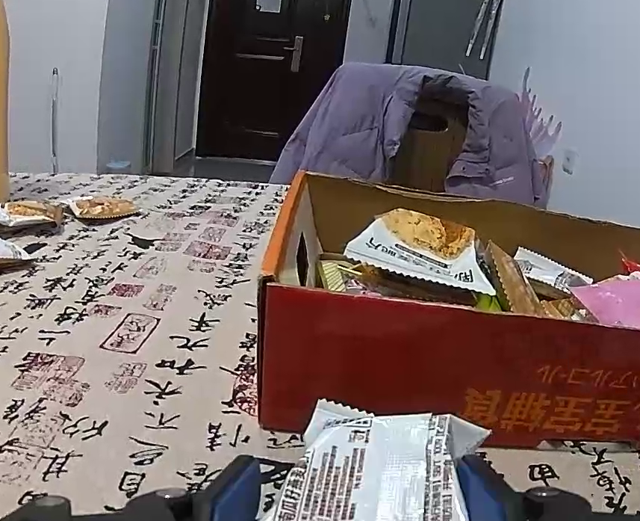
Operator: Can you tell if the spot at pixel column 216, row 214 is more than 37 centimeters away from the camera? Write 1 for yes and 0 for no.
Robot: 1
Operator: Tell me the distance from the viewpoint to the spot at pixel column 629, row 107. Roughly is fine.
Robot: roughly 150 centimeters
Operator: closest to cam between the box at pixel column 514, row 371 and the spot at pixel column 512, row 304?
Robot: the box at pixel column 514, row 371
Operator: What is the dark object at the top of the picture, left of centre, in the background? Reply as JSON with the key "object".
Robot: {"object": "door"}
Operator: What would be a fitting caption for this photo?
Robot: A gripper holds a wrapped packet in front of an open box of snacks on a table.
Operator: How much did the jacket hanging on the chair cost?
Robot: The photo can't show what the jacket cost.
